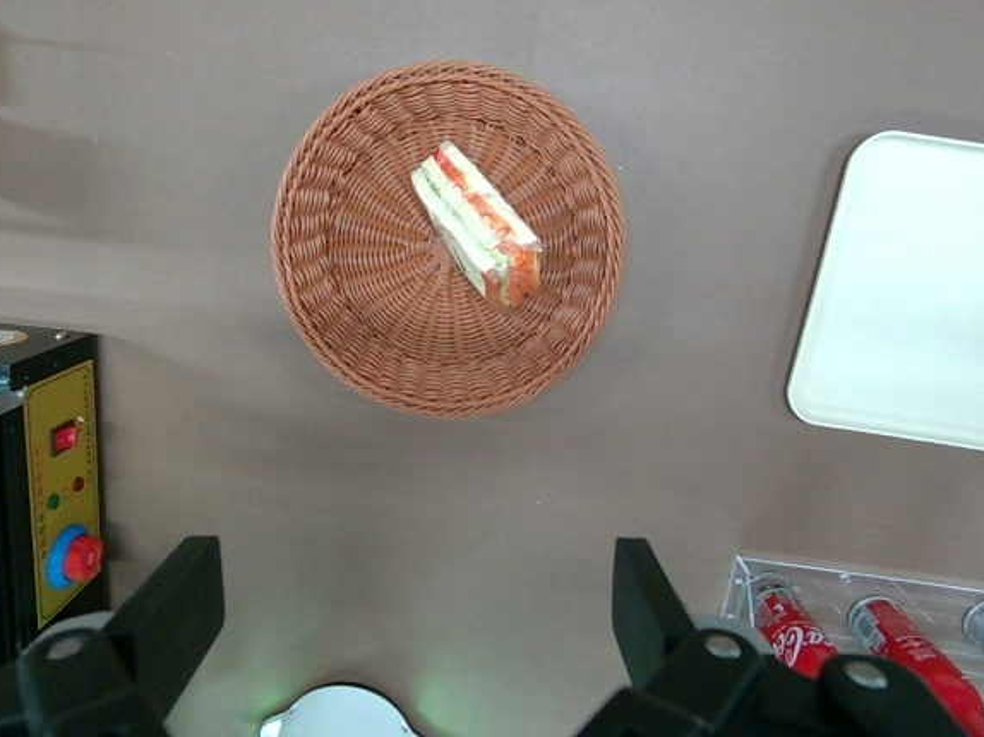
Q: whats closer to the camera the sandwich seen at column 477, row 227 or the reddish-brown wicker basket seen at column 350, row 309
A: The closer one is the sandwich.
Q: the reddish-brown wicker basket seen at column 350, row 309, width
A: Maybe 29.2cm.
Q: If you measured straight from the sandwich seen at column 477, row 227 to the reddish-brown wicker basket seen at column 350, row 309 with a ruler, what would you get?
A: It comes to 17.4cm.
